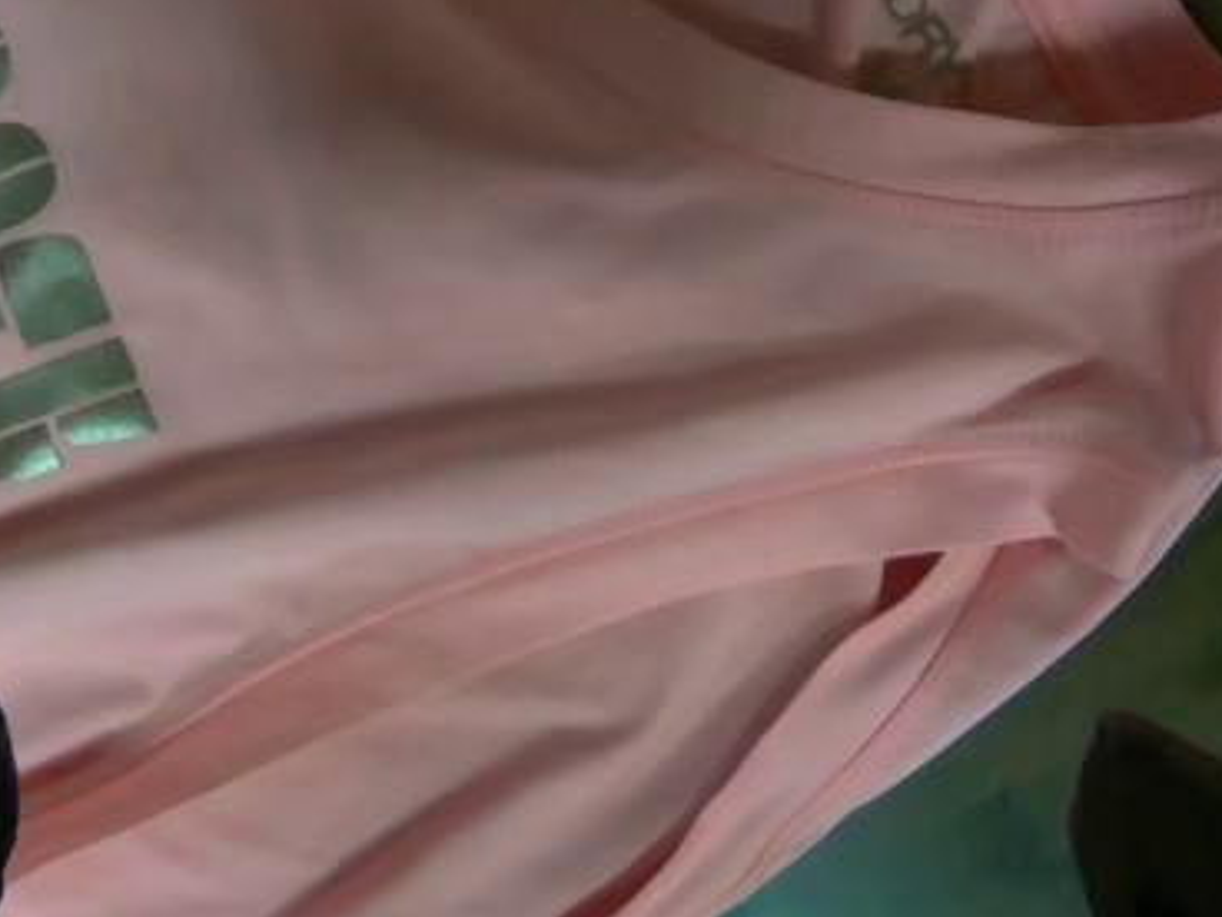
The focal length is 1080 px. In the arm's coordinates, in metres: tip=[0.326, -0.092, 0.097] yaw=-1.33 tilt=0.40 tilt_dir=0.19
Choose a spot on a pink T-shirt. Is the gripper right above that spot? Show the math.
Pink T-shirt: pixel (406, 240)
Where the gripper would land: (533, 572)
Offset right in the image ≈ -0.023 m
Offset up in the image ≈ 0.060 m
Image right, in the arm's axes = (cos(yaw), sin(yaw)) = (cos(-1.33), sin(-1.33)) = (0.238, -0.971)
Image up, in the arm's axes = (-sin(yaw), cos(yaw)) = (0.971, 0.238)
Move = offset right × image right + offset up × image up = -0.023 × (0.238, -0.971) + 0.060 × (0.971, 0.238) = (0.053, 0.037) m
Target = tip + move = (0.326, -0.092) + (0.053, 0.037) = (0.379, -0.055) m
Length of the move = √(0.053² + 0.037²) = 0.065 m
Lined up (within 0.02 m)? 0.065 ≥ 0.02, so no
